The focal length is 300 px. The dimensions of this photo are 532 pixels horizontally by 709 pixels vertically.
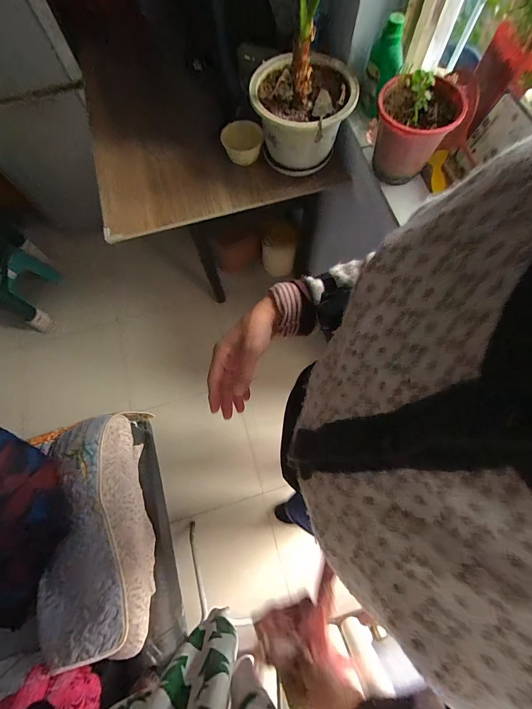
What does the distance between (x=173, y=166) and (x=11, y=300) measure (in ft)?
3.640

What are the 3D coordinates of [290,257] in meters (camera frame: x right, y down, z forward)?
(0.124, -0.483, 1.500)

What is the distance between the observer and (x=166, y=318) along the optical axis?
1737 mm

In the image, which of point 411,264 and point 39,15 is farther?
point 39,15

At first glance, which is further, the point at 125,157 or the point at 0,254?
the point at 0,254

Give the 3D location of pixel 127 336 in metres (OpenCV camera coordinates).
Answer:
(-0.793, -0.103, 1.730)

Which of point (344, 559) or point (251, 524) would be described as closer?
point (344, 559)

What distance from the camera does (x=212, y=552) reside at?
1243mm

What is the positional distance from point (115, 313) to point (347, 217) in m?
1.289

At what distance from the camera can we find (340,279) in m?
0.407

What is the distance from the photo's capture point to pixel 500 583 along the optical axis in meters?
0.160

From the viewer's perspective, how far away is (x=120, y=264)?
1.572 m

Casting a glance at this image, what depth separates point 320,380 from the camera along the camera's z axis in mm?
314

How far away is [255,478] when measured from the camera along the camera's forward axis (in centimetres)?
146.5

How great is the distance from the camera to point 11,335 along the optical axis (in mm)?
1577

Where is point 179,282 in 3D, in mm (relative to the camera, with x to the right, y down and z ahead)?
(-465, -386, 1624)

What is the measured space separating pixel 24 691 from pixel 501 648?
1.056 m

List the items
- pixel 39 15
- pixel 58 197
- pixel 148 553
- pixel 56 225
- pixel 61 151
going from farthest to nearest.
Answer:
pixel 56 225 → pixel 58 197 → pixel 61 151 → pixel 39 15 → pixel 148 553

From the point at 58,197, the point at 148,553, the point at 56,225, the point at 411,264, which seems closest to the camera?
the point at 411,264

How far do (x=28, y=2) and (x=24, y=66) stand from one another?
0.189m

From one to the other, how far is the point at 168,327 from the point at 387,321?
1664 mm

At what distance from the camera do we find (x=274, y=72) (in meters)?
0.766

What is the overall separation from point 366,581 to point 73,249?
83.82 inches
